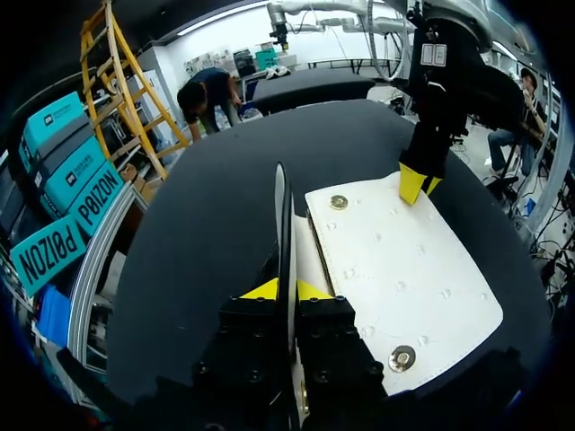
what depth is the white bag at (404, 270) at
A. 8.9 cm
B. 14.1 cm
B. 14.1 cm
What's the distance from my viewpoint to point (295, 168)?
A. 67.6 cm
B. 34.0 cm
B. 34.0 cm
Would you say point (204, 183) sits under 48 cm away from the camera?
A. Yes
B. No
A. Yes
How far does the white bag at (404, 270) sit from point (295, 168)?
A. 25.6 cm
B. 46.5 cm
A. 25.6 cm
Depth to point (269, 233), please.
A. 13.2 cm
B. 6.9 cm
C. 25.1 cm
C. 25.1 cm
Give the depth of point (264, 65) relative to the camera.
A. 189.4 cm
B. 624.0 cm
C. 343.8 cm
C. 343.8 cm
